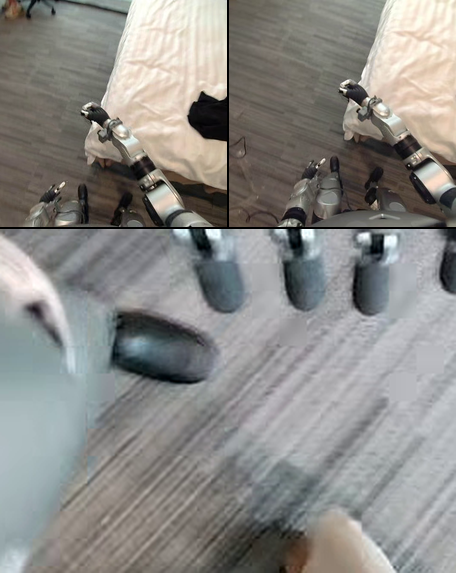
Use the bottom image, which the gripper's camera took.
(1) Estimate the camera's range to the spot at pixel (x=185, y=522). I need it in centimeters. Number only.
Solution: 60.6
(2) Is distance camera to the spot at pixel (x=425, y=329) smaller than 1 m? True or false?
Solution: true
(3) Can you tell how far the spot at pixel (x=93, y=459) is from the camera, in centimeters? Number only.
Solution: 58.4
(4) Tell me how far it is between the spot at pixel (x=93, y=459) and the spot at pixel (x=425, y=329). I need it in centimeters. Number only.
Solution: 41.2
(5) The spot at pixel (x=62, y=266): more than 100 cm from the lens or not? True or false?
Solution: false
